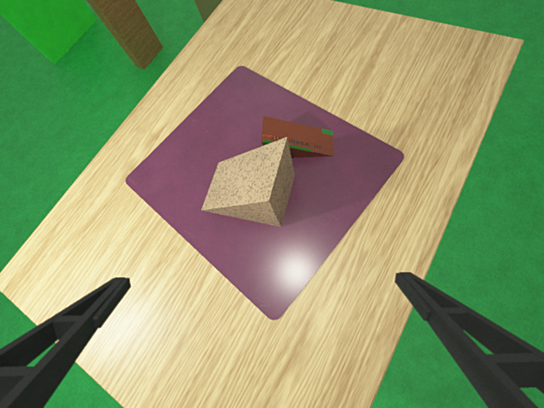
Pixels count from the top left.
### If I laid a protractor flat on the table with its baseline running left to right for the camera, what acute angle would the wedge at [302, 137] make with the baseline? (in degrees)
3 deg

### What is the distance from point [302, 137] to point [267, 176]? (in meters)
0.13 metres

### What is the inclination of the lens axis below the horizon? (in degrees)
66 deg

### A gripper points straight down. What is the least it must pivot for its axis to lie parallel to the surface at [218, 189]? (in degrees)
52 deg

